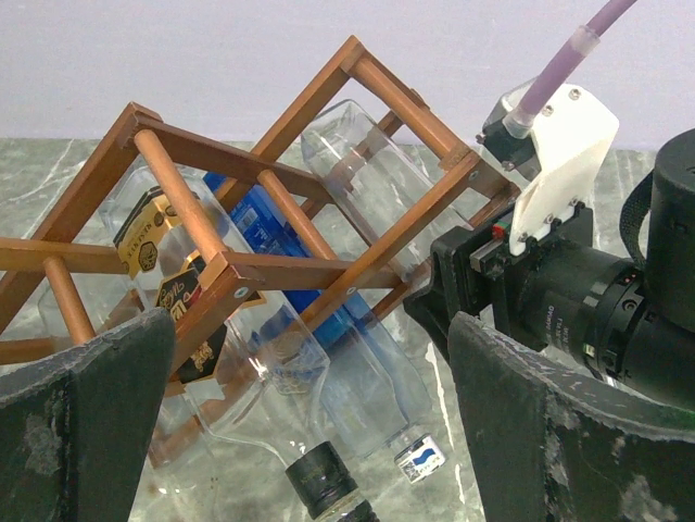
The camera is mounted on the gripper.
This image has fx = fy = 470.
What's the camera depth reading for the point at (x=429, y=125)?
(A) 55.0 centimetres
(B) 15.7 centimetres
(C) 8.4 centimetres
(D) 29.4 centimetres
(D)
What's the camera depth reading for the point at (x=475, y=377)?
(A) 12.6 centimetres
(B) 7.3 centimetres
(A)
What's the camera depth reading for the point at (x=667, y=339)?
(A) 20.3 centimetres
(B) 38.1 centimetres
(A)
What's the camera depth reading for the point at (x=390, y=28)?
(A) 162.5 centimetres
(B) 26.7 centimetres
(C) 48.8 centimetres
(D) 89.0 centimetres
(C)
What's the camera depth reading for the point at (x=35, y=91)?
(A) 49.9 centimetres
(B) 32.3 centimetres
(A)
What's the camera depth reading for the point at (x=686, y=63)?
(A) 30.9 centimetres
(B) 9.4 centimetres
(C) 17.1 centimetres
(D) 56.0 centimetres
(D)
